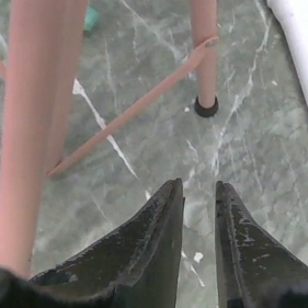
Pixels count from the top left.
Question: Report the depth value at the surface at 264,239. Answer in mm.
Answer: 95

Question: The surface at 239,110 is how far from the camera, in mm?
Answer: 411

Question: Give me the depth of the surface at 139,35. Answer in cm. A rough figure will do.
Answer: 41

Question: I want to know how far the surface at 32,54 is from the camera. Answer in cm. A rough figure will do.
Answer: 13

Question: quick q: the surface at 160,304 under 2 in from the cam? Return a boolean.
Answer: false

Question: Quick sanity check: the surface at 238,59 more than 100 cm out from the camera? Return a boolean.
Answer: false

